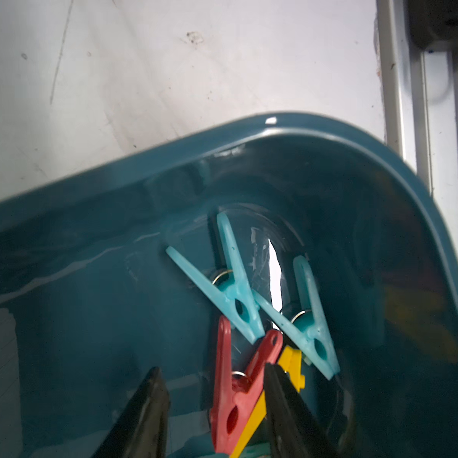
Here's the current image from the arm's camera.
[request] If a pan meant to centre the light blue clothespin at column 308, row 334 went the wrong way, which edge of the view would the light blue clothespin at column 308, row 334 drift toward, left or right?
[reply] right
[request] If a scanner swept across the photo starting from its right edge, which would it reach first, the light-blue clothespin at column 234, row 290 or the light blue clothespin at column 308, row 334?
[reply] the light blue clothespin
